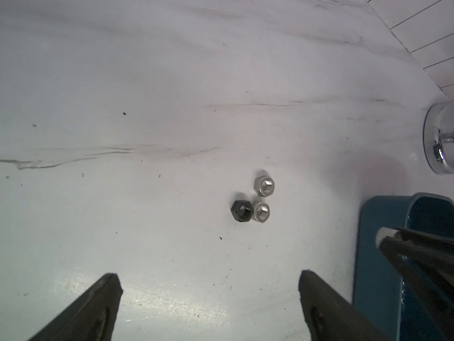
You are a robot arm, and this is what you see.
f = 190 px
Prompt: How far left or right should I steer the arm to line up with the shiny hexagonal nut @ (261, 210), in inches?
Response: right: 3.1 in

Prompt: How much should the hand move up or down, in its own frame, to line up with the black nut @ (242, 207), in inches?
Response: down: 2.3 in

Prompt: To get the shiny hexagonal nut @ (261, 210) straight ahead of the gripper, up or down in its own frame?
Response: down

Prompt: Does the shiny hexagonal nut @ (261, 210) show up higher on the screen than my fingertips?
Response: yes

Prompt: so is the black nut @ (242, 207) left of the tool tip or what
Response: no

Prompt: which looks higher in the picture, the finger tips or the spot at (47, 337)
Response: the finger tips

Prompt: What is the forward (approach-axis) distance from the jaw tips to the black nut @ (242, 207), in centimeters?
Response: roughly 13.2 cm

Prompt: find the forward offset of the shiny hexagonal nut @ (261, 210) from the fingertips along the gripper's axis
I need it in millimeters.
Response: roughly 140 mm

